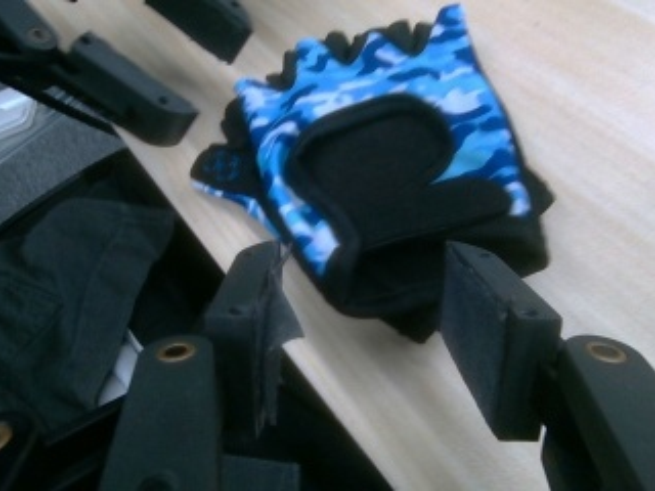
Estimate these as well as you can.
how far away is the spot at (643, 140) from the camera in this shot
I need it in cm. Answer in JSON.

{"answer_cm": 15.5}

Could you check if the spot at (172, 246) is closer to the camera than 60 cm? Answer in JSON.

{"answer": true}

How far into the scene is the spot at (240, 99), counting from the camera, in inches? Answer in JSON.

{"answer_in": 6.7}

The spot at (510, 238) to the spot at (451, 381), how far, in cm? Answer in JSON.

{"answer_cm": 4.6}

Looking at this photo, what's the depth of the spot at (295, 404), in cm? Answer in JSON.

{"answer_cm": 20.6}

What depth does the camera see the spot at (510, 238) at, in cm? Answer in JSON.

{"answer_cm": 11.8}

